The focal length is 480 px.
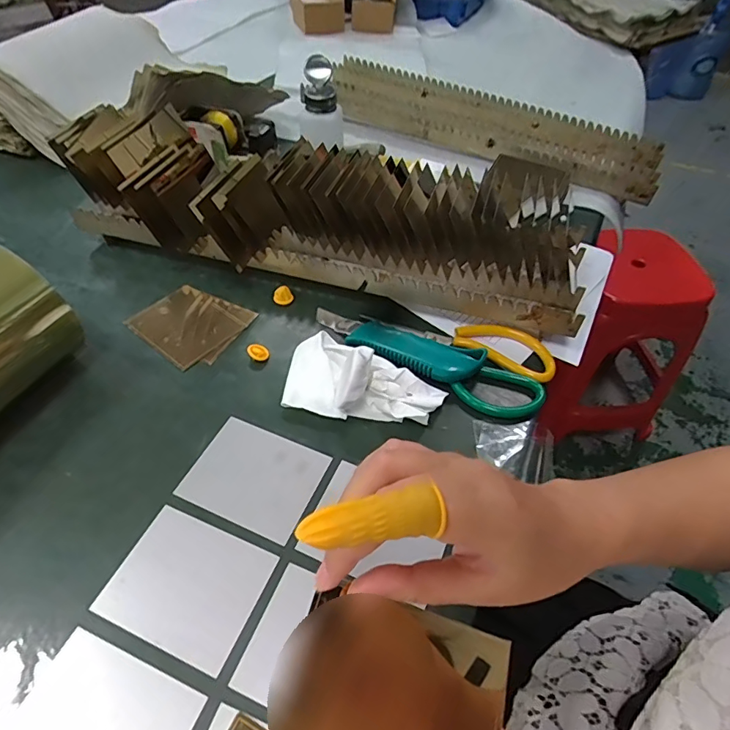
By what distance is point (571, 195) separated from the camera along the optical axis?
64.2 centimetres

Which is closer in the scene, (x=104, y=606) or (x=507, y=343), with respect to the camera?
(x=104, y=606)

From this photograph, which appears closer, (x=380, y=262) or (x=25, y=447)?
(x=25, y=447)

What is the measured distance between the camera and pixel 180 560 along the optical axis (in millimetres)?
341

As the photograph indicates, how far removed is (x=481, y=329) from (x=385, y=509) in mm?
335

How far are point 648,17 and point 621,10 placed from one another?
2.98 inches

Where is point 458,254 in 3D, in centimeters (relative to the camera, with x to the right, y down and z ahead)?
(9.5, -11.2, 48.5)

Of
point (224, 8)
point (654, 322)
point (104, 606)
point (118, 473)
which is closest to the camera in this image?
point (104, 606)

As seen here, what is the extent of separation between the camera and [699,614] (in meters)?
0.412

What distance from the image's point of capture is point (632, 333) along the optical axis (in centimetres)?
101.8

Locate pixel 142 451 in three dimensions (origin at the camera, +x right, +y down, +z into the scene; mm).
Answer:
(-182, 71, 391)

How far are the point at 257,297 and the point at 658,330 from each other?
2.963 feet

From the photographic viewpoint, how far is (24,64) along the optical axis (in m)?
0.610

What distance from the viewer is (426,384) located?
1.423 ft

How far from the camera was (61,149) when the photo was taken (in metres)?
0.506

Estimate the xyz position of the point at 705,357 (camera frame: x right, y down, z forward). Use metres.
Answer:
(1.022, -0.023, 1.434)

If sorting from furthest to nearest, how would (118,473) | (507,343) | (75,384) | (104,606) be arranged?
(507,343) > (75,384) > (118,473) > (104,606)

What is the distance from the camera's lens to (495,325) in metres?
0.483

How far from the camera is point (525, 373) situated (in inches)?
17.65

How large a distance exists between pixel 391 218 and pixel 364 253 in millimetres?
65

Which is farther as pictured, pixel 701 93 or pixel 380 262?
pixel 701 93

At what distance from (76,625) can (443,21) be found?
120.4cm

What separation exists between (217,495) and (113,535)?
7.6cm
